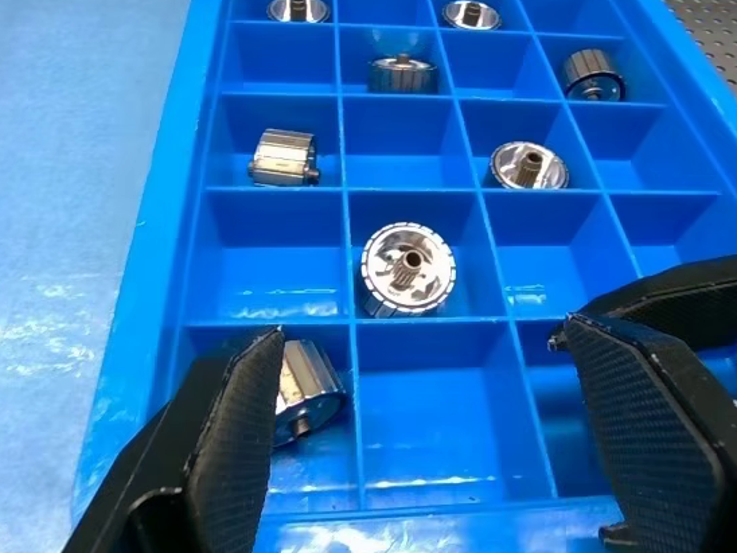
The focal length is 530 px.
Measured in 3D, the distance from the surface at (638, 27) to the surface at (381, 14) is 139 millimetres.
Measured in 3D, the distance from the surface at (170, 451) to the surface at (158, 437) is 4 millimetres.
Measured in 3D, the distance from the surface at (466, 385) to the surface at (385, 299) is 43 millimetres.
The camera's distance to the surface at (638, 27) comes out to 262 millimetres.
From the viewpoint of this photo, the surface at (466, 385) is 193 millimetres away.
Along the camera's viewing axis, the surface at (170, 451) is 67 millimetres out.
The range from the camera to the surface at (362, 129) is 243 millimetres.
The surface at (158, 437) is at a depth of 69 millimetres.
